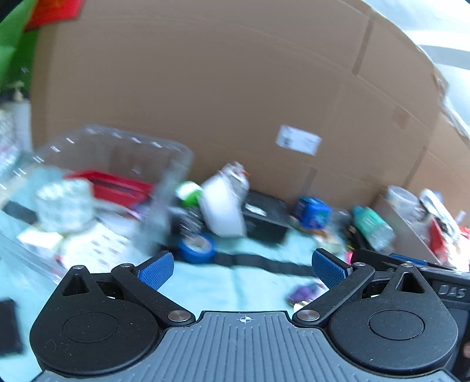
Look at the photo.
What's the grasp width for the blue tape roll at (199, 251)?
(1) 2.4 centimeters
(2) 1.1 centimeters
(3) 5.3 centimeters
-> 3
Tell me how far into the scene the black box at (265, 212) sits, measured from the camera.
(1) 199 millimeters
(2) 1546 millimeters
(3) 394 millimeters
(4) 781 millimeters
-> 3
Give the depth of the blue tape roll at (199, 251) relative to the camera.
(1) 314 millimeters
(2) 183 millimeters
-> 1
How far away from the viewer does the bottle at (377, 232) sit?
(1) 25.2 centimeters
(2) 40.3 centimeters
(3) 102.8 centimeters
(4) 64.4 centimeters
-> 2
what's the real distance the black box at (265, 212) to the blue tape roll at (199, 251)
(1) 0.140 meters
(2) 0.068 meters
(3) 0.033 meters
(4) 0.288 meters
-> 1
